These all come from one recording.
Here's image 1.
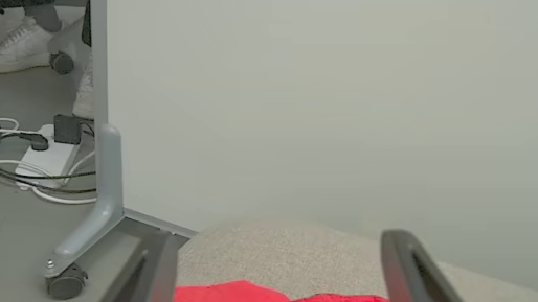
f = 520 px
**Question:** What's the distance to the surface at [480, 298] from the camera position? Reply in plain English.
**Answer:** The camera is 45 cm from the surface at [480, 298].

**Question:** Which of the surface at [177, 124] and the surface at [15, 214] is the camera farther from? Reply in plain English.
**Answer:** Probably the surface at [15, 214].

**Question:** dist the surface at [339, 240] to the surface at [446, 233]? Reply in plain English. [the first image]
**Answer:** Close to 33 cm.

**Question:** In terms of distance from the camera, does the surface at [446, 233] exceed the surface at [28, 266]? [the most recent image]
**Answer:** nope

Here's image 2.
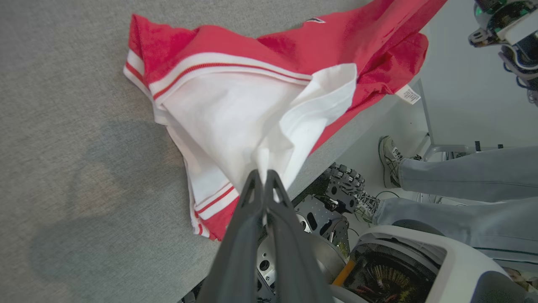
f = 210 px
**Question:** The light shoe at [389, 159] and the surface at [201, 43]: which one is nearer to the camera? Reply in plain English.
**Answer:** The surface at [201, 43] sits closer.

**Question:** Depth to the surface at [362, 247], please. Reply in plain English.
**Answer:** About 37 cm from the camera.

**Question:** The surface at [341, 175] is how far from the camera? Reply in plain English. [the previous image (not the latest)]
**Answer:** The depth is 78 cm.

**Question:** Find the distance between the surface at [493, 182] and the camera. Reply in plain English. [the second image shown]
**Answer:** That's 69 cm.

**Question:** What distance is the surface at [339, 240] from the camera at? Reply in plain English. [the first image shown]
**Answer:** It's about 51 cm away.

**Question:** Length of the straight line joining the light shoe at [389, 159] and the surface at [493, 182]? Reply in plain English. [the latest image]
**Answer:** Close to 38 cm.

